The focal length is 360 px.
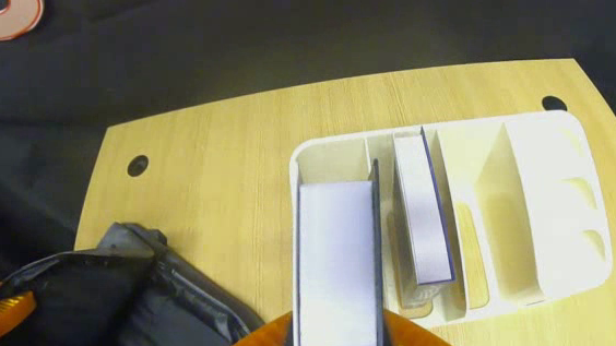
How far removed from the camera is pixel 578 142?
11.96 inches

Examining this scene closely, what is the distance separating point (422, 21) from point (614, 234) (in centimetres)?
49.4

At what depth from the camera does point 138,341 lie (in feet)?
1.451

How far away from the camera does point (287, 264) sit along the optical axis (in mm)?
499

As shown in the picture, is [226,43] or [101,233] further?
[101,233]

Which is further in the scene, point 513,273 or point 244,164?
point 244,164

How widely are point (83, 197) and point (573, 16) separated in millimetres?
1209

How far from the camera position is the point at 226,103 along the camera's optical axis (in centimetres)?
70.7

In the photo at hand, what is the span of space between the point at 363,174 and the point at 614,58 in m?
0.701

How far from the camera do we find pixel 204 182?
0.614 meters

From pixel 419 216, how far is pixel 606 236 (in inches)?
8.80

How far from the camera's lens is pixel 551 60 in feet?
1.889

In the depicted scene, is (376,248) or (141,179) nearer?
(376,248)

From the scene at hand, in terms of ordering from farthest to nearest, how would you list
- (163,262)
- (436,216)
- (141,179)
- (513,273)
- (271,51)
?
(141,179)
(271,51)
(163,262)
(513,273)
(436,216)

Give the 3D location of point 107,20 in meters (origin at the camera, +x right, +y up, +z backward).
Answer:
(-0.318, 0.270, -0.431)

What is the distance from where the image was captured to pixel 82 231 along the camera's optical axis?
0.649 meters

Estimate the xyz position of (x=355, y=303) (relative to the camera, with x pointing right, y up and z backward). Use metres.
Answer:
(0.016, -0.053, -0.114)

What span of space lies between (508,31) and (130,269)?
746 mm

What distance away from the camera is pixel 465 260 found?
0.426 metres

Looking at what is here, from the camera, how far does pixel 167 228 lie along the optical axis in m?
0.584

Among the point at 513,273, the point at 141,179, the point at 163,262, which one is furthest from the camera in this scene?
the point at 141,179

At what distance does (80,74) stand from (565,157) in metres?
0.779

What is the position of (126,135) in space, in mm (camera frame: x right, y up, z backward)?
(-430, 99, -739)
